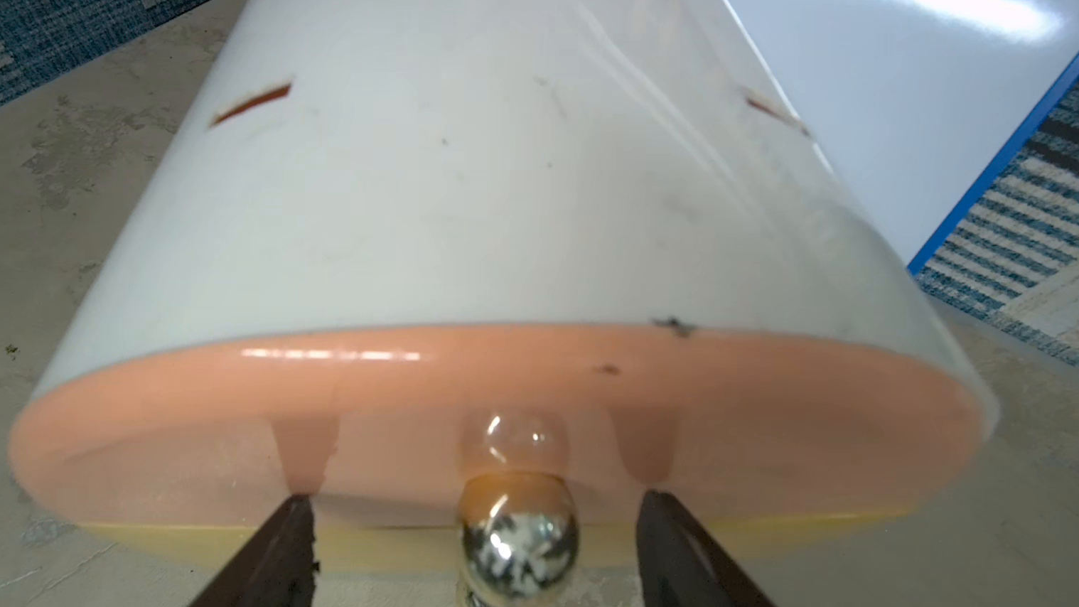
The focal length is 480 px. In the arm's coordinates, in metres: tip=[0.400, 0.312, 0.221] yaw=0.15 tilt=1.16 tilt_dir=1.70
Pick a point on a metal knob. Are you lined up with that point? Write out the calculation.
Metal knob: at (517, 514)
Spot straight below the gripper: (482, 524)
Gap right in the image ~ 0.005 m
Gap up in the image ~ -0.002 m
Image right, in the arm's axes = (cos(yaw), sin(yaw)) = (cos(0.15), sin(0.15)) = (0.989, 0.149)
Image up, in the arm's axes = (-sin(yaw), cos(yaw)) = (-0.149, 0.989)
Move = gap right * image right + gap up * image up = 0.005 * (0.989, 0.149) + (-0.002) * (-0.149, 0.989) = (0.005, -0.001) m
New position = tip + move = (0.400, 0.312) + (0.005, -0.001) = (0.405, 0.311) m
Length of the move = sqrt(0.005**2 + (-0.001)**2) = 0.005 m
Lined up (within 0.02 m)? 0.005 < 0.02, so yes
